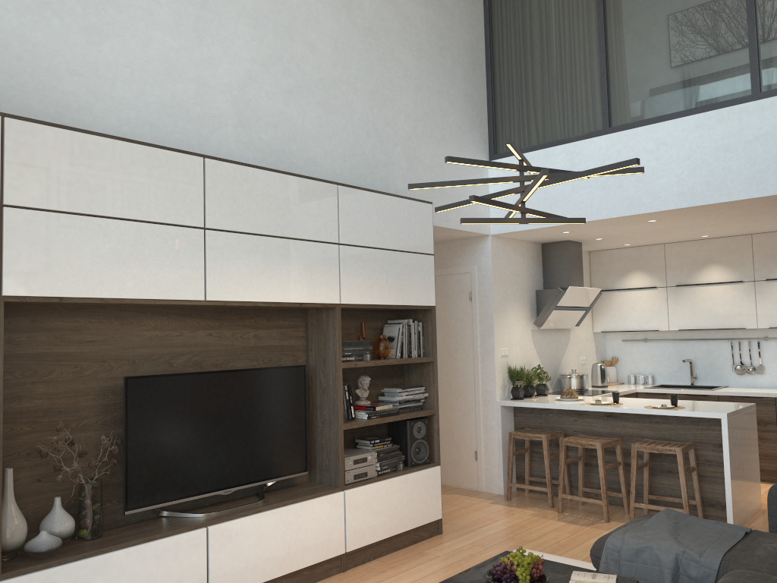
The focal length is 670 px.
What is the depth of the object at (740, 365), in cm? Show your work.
Opposite edges: (748, 339), (748, 373)
Physical size ~ 35.0 cm
Size in the image = 373 - 339 = 34 px
Depth = focal length * physical size / size in the image = 670 * 35.0 / 34 = 689.7 cm
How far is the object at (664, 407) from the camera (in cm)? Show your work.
Opposite edges: (644, 406), (684, 407)
Physical size ~ 32.2 cm
Size in the image = sqrt((684 - 644)**2 + (407 - 406)**2) = 40 px
Depth = focal length * physical size / size in the image = 670 * 32.2 / 40 = 539.4 cm
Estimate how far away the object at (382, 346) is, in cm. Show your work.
Opposite edges: (381, 334), (381, 358)
Physical size ~ 17.3 cm
Size in the image = 358 - 334 = 24 px
Depth = focal length * physical size / size in the image = 670 * 17.3 / 24 = 483.0 cm
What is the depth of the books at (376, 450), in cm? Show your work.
Opposite edges: (357, 449), (399, 446)
Physical size ~ 29.9 cm
Size in the image = sqrt((399 - 357)**2 + (449 - 446)**2) = 42 px
Depth = focal length * physical size / size in the image = 670 * 29.9 / 42 = 477.0 cm
